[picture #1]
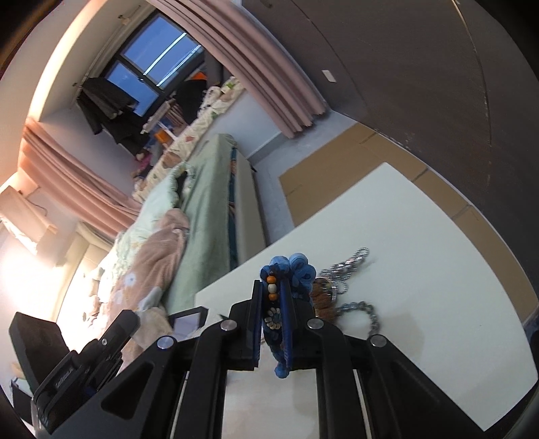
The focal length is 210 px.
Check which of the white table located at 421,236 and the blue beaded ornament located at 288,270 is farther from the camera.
the white table
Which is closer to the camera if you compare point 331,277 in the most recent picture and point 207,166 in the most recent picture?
point 331,277 in the most recent picture
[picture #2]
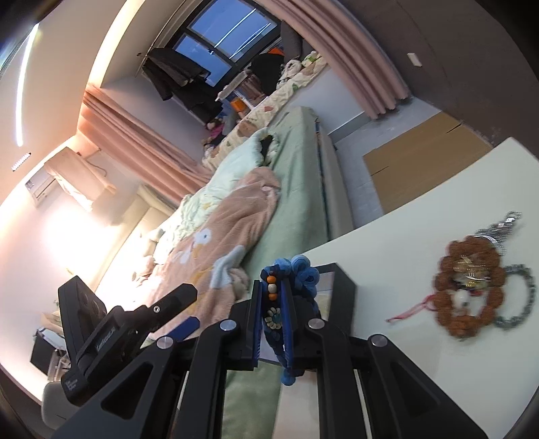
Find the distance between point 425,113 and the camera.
~36 inches
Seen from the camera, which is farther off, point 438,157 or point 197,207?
point 197,207
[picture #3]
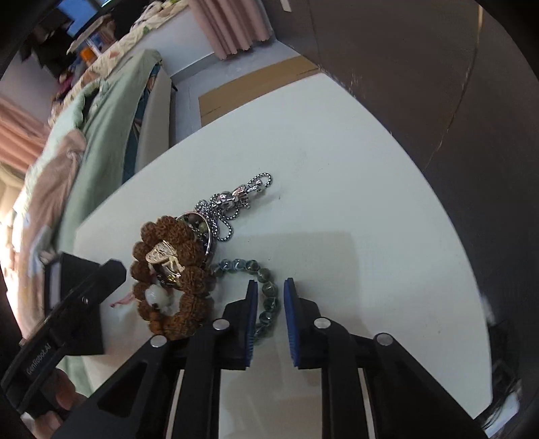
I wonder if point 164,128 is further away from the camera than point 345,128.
yes
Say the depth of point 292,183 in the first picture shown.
~50 inches
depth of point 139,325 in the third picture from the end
~6 inches
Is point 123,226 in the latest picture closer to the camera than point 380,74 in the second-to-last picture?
yes
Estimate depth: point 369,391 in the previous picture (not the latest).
~2 inches
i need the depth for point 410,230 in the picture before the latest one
~9 inches
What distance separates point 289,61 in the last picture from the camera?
~36 inches
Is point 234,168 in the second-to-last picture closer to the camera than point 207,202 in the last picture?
no
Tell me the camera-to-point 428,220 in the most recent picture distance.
~4 inches
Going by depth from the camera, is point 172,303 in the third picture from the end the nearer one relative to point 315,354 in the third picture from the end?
no
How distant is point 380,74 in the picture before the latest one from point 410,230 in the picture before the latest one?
~60 inches
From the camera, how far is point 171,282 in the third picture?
~6 inches
